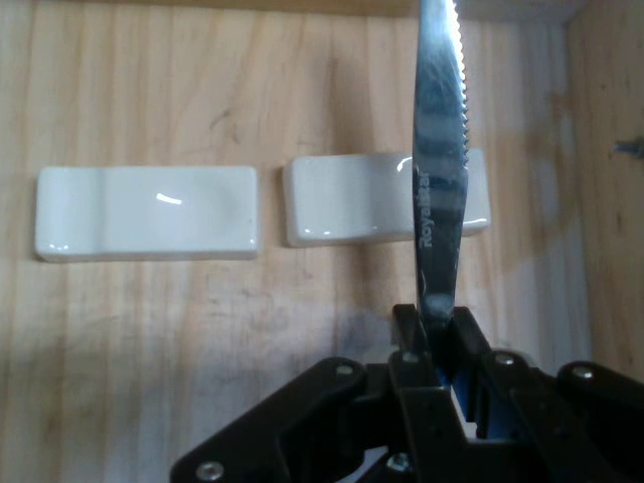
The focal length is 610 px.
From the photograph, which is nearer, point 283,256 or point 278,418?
point 278,418

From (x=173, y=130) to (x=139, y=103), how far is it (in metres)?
0.016

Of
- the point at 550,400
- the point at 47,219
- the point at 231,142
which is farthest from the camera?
the point at 231,142

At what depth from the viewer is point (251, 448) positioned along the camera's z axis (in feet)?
0.351

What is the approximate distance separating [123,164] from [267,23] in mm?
79

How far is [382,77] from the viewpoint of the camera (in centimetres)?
24.4

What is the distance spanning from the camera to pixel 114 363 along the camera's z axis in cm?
21.5

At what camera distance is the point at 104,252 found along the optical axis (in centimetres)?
20.8

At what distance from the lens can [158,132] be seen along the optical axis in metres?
0.229

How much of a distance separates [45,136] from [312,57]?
104 millimetres

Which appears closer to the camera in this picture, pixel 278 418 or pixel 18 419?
pixel 278 418

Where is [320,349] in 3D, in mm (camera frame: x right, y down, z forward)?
(-1, 40, 225)

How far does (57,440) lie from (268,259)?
0.310 feet

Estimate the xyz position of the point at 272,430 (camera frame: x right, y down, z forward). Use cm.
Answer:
(-0.9, 3.5, 11.3)

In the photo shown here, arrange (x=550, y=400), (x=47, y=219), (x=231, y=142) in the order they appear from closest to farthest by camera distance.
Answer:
(x=550, y=400) → (x=47, y=219) → (x=231, y=142)

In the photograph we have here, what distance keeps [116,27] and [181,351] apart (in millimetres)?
125

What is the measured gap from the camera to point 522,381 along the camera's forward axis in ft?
0.421

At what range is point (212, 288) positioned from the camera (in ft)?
0.732

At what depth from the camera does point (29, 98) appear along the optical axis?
22.6 centimetres

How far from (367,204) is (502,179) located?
6.2cm

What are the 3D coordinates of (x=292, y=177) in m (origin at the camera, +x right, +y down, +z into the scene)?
(-0.011, -0.023, 0.219)

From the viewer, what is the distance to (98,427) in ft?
0.694

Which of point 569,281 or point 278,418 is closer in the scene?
point 278,418
